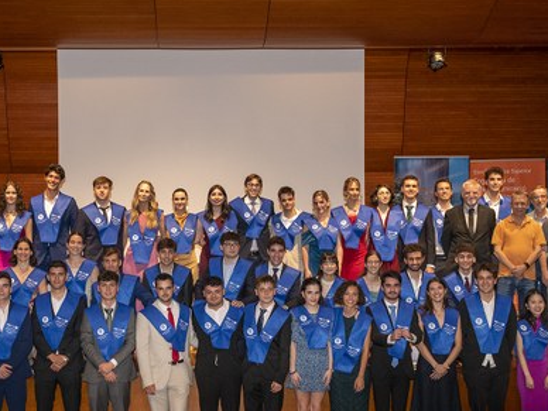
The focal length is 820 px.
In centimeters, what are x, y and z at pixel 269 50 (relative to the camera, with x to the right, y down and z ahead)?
(-7, -194, 1032)

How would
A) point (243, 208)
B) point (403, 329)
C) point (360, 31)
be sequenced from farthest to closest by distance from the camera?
1. point (360, 31)
2. point (243, 208)
3. point (403, 329)

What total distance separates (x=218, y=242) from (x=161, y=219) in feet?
2.07

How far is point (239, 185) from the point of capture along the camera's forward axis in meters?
10.3

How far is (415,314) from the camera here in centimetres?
672

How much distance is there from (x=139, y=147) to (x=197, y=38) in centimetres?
152

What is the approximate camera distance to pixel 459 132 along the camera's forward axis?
36.8ft

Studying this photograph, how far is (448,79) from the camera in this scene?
11.0 m

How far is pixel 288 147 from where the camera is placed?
10268 mm

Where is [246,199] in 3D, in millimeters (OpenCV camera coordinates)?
(-276, -55, 8131)

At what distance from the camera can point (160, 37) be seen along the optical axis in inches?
381

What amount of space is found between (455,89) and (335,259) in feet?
16.2

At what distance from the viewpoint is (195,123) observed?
10198mm

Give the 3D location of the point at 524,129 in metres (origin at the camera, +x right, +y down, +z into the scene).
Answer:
(3.36, -1.02, 11.31)

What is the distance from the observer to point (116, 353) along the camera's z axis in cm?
660

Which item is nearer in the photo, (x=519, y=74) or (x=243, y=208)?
(x=243, y=208)

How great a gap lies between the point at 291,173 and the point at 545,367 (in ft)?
14.3

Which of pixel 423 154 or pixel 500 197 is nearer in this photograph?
pixel 500 197

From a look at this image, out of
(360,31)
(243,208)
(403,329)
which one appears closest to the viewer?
(403,329)

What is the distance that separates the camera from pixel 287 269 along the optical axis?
7332mm

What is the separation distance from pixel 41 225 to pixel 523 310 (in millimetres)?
4579

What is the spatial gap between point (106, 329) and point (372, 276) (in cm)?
232

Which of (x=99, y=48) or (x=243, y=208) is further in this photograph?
(x=99, y=48)
